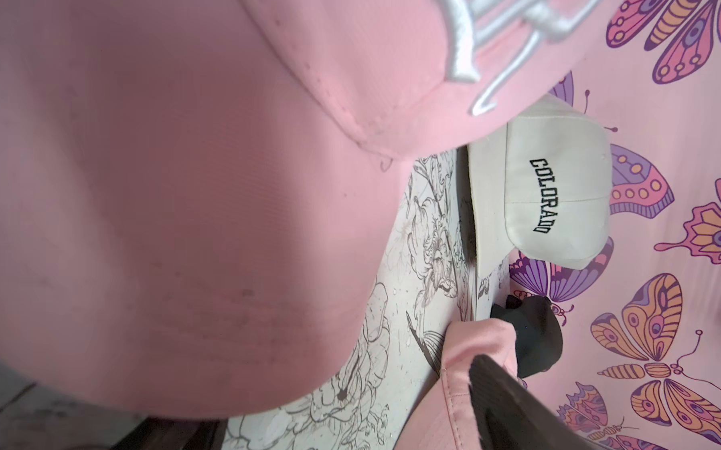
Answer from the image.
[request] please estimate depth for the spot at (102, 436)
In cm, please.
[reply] 7 cm
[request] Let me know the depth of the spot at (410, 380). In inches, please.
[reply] 9 in
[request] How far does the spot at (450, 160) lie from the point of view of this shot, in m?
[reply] 0.26 m
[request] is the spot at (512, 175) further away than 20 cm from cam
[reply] Yes
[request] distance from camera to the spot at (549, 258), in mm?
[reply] 336 mm
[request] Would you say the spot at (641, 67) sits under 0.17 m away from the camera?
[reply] No
